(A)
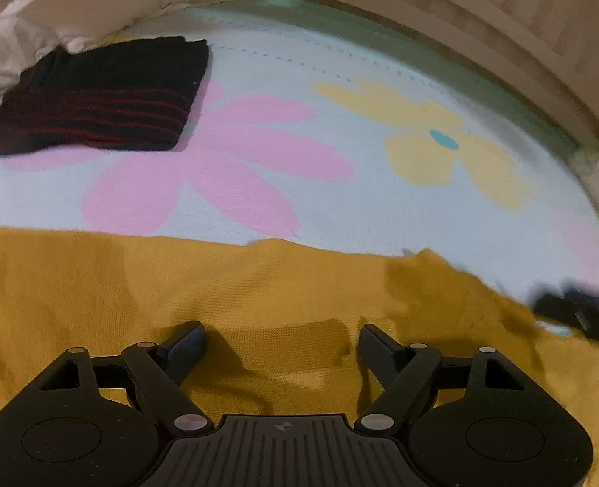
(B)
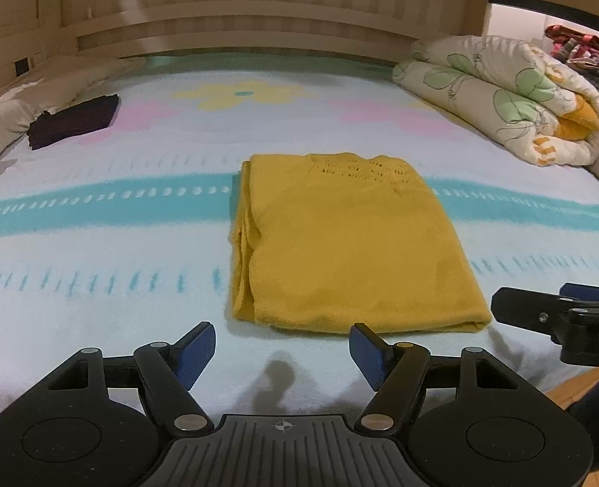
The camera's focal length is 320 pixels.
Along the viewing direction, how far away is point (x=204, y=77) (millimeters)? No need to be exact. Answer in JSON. {"value_mm": 723}
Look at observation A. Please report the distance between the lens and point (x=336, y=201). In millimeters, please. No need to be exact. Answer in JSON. {"value_mm": 217}
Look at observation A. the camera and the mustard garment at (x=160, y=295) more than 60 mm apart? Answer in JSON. {"value": true}
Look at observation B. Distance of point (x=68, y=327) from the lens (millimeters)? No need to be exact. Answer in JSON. {"value_mm": 184}
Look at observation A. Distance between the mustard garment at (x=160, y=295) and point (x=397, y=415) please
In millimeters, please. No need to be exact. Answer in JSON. {"value_mm": 117}
